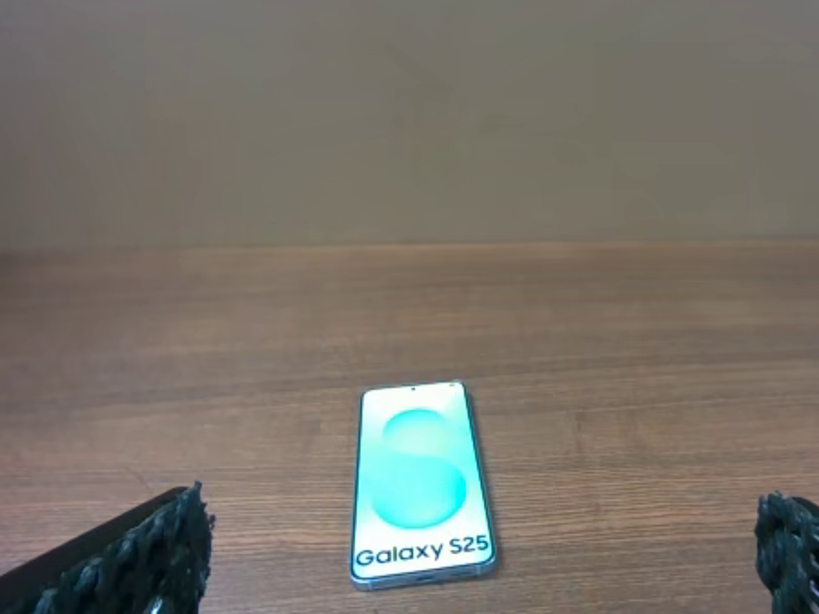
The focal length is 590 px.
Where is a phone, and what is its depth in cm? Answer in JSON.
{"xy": [424, 538], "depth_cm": 28.8}
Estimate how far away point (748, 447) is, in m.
0.36
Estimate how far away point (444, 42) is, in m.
0.53
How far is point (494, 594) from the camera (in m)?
0.27
